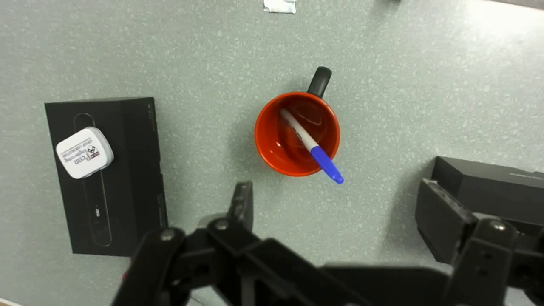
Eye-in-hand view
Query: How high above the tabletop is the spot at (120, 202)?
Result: 0.073m.
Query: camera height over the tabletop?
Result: 0.397m.
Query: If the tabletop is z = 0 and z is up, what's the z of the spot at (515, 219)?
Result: 0.078m.
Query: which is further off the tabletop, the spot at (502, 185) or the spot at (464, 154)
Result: The spot at (502, 185).
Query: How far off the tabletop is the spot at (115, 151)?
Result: 0.073m.
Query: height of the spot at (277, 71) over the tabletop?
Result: 0.000m.
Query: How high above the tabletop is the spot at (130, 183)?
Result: 0.072m.
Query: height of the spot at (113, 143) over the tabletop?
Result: 0.072m.
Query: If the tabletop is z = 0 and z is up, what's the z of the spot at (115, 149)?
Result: 0.072m.
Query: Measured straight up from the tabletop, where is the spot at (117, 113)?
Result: 0.071m.
